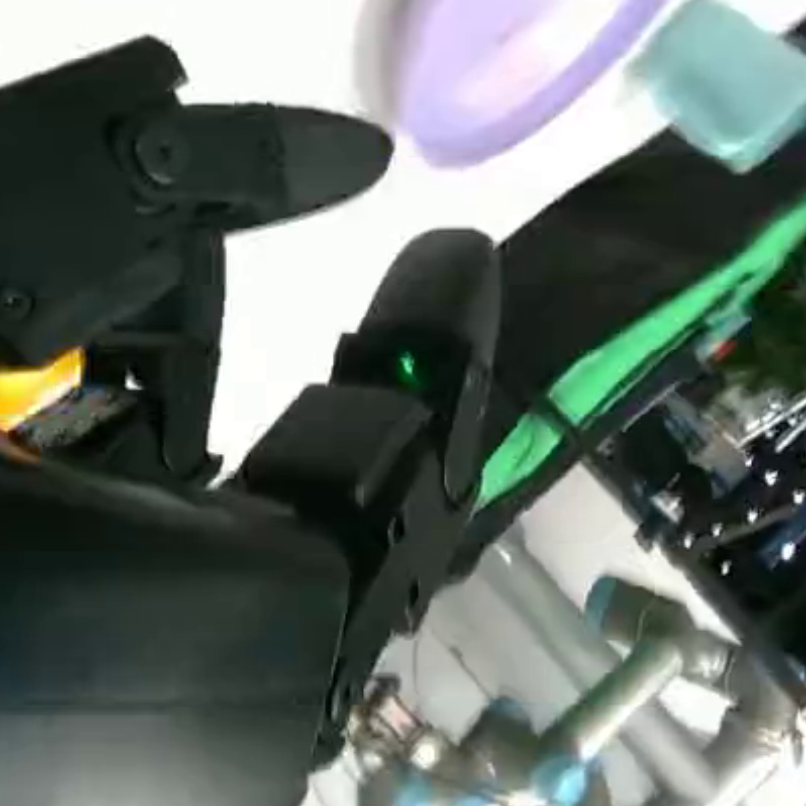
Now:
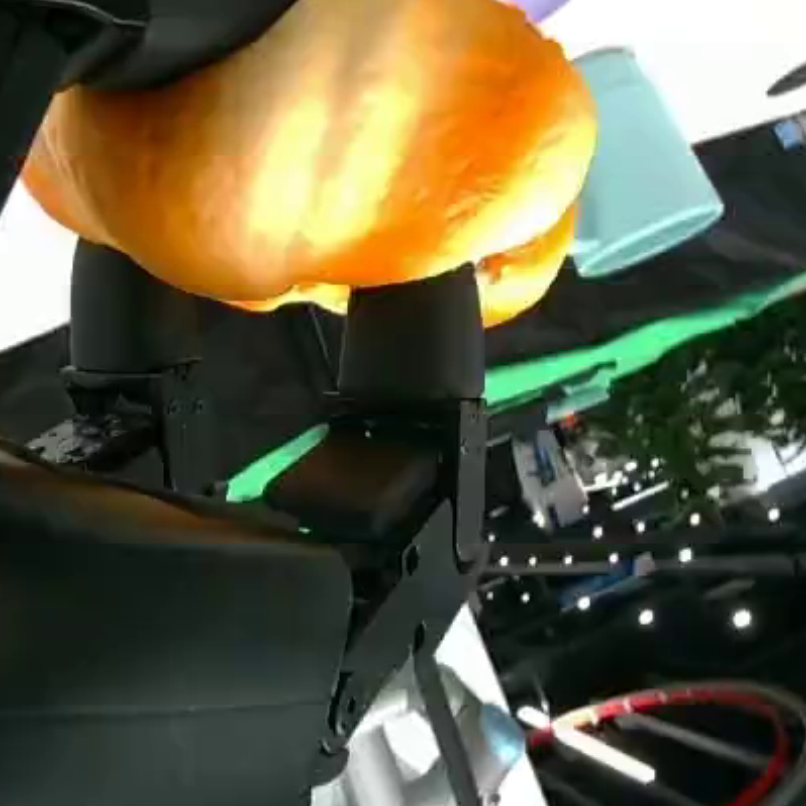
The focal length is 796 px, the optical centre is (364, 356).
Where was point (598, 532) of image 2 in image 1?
[772, 478]
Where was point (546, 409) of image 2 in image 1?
[695, 348]
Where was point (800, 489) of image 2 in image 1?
out of view
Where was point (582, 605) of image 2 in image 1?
[787, 555]
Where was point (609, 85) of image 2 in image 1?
[701, 22]
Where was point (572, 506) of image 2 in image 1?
[733, 465]
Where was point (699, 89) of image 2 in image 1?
[756, 1]
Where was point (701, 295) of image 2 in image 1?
out of view
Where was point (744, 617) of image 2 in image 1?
out of view
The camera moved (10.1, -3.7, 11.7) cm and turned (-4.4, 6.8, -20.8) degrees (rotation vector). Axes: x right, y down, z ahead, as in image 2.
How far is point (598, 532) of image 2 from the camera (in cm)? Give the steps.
Match in image 1: (772, 478)
Lens distortion: small
Without the rotation = (772, 478) rotated by (4.4, -6.8, 20.8) degrees = (602, 525)
Parallax in y = 525 - 532 = -7 px, too small to triangulate
Depth ≈ 537.5 cm
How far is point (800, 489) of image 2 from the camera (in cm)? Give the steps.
Match in image 1: out of view, so can't triangulate
Depth ≈ 489.1 cm
